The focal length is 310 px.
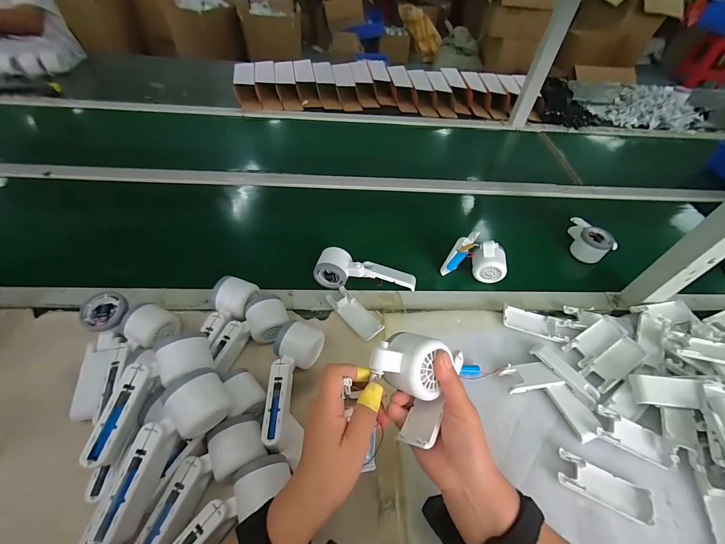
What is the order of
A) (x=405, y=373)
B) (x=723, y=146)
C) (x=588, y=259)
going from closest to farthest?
(x=405, y=373) → (x=588, y=259) → (x=723, y=146)

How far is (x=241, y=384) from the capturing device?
392mm

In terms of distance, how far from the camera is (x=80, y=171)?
27.66 inches

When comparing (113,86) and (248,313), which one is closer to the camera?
(248,313)

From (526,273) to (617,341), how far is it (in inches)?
10.47

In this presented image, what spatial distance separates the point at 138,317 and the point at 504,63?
2815 mm

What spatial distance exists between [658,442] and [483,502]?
0.32m

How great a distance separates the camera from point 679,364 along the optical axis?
46.4 cm

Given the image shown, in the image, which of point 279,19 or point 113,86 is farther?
point 279,19

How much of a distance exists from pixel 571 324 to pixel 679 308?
0.627 feet

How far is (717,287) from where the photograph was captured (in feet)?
2.11

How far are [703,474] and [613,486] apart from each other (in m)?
0.11

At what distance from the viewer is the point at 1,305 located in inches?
18.95

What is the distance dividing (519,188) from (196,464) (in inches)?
33.23

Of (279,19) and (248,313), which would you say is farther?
(279,19)

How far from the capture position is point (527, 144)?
94.2cm

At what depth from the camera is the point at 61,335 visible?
45.4 cm

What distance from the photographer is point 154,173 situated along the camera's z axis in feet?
2.72

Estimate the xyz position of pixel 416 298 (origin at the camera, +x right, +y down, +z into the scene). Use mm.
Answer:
(94, 47, 544)

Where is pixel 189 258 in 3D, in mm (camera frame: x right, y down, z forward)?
(-667, -53, 1207)

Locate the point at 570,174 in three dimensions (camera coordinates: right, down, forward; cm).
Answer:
(53.9, -25.2, 81.1)

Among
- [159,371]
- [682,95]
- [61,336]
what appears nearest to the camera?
[159,371]

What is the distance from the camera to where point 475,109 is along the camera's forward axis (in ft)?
3.22
